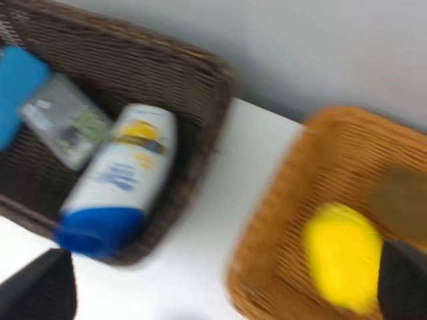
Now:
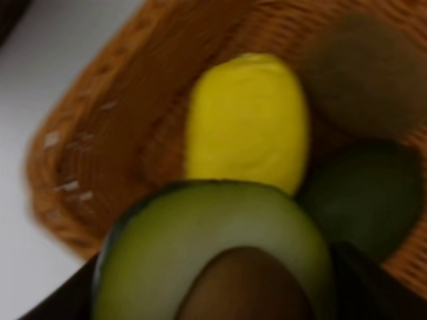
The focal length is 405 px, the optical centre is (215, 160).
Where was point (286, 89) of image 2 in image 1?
[352, 217]
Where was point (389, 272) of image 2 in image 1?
on the gripper
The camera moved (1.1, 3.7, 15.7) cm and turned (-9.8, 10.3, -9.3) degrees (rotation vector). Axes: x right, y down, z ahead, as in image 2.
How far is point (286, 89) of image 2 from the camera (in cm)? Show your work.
Match in image 1: (352, 217)
Lens distortion: small
Without the rotation = (352, 217) rotated by (9.8, -10.3, 9.3) degrees = (269, 161)
Parallax in y = 161 − 89 = 72 px
Pixels from centre = 161 − 160 = 1 px
Depth = (focal length × move down − pixels from centre × move ahead) / parallax = (405 × 3.7 − 1 × 15.7) / 72 = (1498.5 − 15.7) / 72 = 1482.8 / 72 = 20.6 cm
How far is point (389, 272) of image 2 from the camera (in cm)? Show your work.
Match in image 1: it moves with the camera, so can't triangulate
Depth ≈ 9.7 cm
